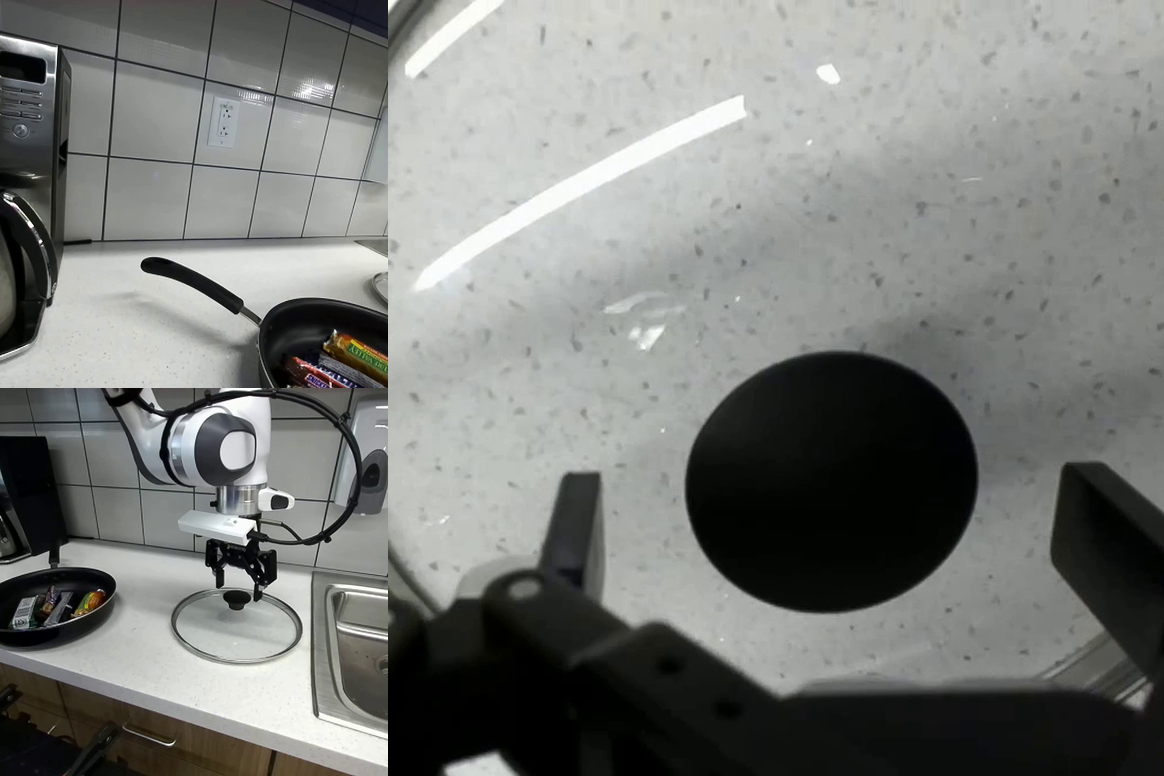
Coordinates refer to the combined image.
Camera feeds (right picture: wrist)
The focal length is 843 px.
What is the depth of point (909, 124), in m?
0.204
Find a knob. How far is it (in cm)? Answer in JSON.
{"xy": [832, 484], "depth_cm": 16.7}
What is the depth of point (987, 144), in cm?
20.6
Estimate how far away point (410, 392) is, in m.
0.233
